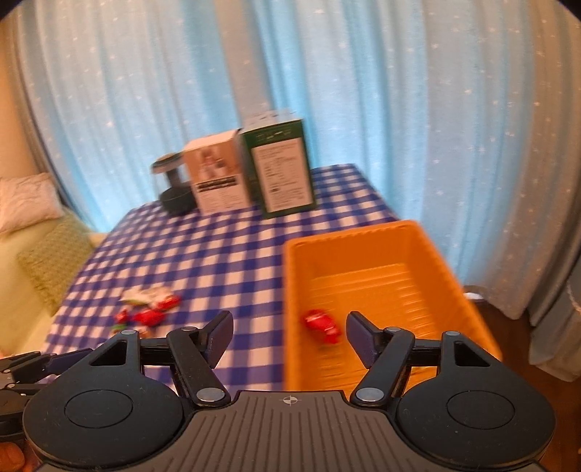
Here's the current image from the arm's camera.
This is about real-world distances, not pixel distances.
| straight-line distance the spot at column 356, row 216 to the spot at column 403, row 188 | 41.7 centimeters |
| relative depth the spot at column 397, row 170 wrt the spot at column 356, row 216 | 27.8 centimeters |
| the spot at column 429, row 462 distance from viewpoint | 3.4 centimeters |
